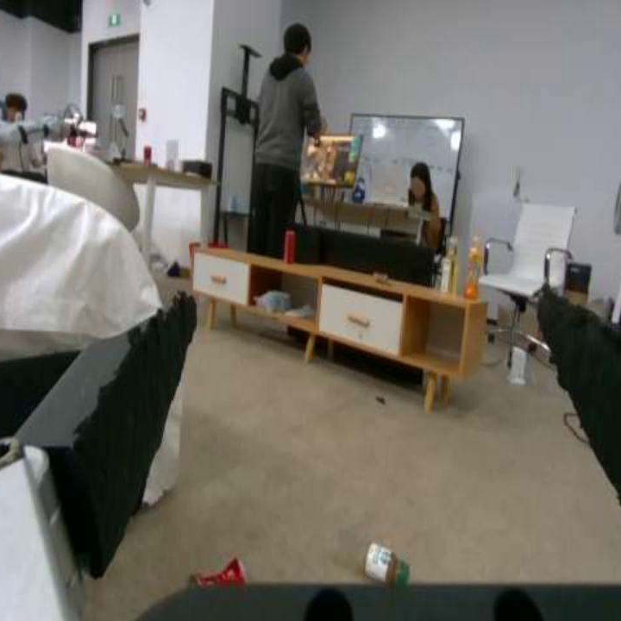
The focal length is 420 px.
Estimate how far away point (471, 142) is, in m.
4.499
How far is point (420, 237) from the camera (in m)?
3.364
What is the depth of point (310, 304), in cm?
229.2
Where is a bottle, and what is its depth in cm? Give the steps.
Pixel: (386, 567)
Opposite edges: (365, 558), (408, 573)
Apparent span = √((408 - 365)² + (573 - 558)²) = 46 px
Real span ≈ 9.3 cm
Depth = focal length · real span / apparent span = 420 · 9.3 / 46 = 84.9 cm
